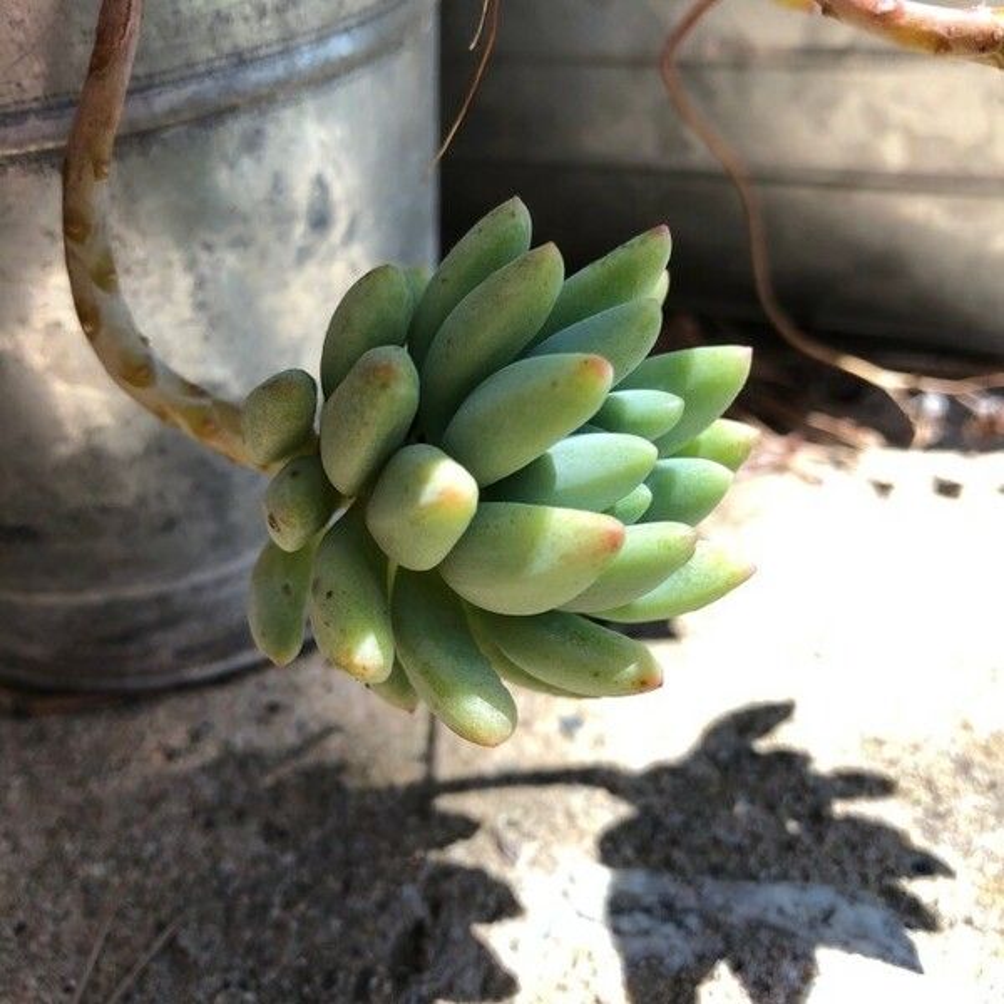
How much is the width of the succulent rosette at (494, 481)? Roughly is fine. Don't use digits.
Answer: Seven centimetres
Can you tell how far the succulent rosette at (494, 481) is from the camera? Roughly is fine. Don't use digits.
Answer: Twenty-three centimetres
